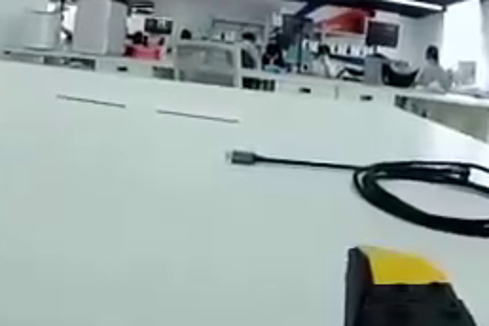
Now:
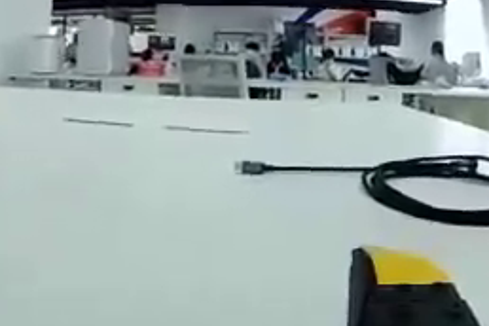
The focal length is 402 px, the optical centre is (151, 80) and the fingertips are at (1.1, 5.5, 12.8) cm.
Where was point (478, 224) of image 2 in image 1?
[468, 234]
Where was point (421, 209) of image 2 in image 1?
[412, 214]
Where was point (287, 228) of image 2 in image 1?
[274, 221]
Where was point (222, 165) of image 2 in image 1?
[215, 154]
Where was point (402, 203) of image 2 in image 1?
[394, 206]
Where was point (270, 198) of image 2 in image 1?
[262, 190]
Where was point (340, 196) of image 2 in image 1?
[331, 193]
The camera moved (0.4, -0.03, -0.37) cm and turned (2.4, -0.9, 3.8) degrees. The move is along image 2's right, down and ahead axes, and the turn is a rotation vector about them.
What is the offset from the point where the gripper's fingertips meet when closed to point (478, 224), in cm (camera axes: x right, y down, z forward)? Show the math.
Same point in image 1: (468, 234)
Lens distortion: large, but it has little effect on this depth
Without the rotation = (468, 234) rotated by (-2.4, 0.9, -3.8) degrees = (494, 233)
Parallax in x = 494 - 478 = 16 px
Pixels from centre = 494 - 151 = 343 px
Depth = (focal length × move right - pixels from centre × move ahead) / parallax = (402 × 0.4 - 343 × (-0.37)) / 16 = (160.8 - (-126.91)) / 16 = 287.71 / 16 = 18.0 cm
Right of the camera ≈ 20.9 cm
Down from the camera ≈ 9.3 cm
Offset = (right, down, depth) - fingertips = (20.9, 9.3, 18.0) - (1.1, 5.5, 12.8) = (19.8, 3.8, 5.2) cm
Would the fingertips close on that exact spot? no
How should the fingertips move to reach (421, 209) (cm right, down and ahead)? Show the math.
Same point in image 1: (412, 214)
Lens distortion: large, but it has little effect on this depth
Without the rotation = (412, 214) rotated by (-2.4, 0.9, -3.8) degrees = (434, 216)
Parallax in x = 434 - 421 = 13 px
Pixels from centre = 434 - 151 = 283 px
Depth = (focal length × move right - pixels from centre × move ahead) / parallax = (402 × 0.4 - 283 × (-0.37)) / 13 = (160.8 - (-104.71)) / 13 = 265.51 / 13 = 20.4 cm
Right of the camera ≈ 17.2 cm
Down from the camera ≈ 8.3 cm
Offset = (right, down, depth) - fingertips = (17.2, 8.3, 20.4) - (1.1, 5.5, 12.8) = (16.1, 2.8, 7.6) cm
Would the fingertips close on that exact spot? no
